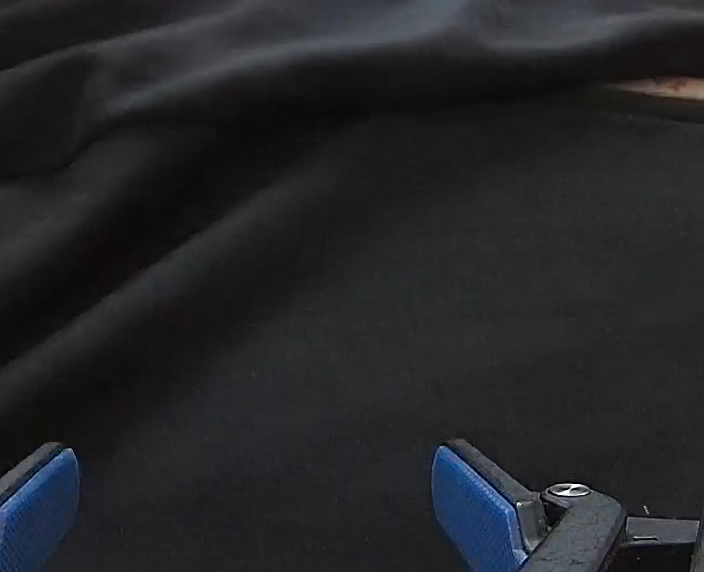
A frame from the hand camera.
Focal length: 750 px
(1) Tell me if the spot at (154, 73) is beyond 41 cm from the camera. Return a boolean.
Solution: false
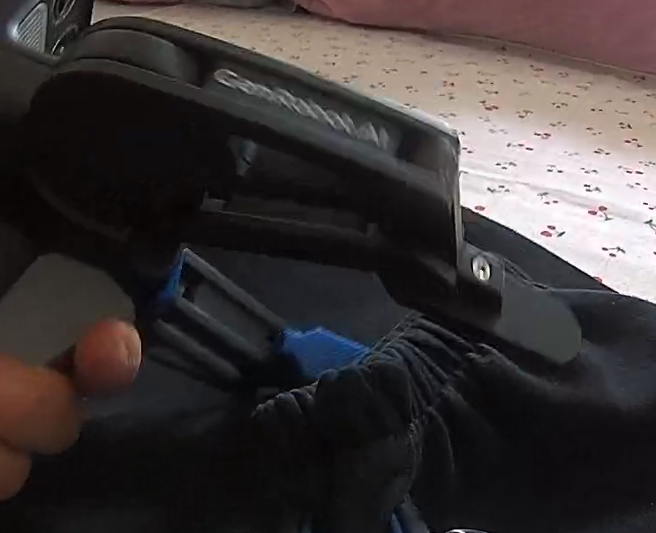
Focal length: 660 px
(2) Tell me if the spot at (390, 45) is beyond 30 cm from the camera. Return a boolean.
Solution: true
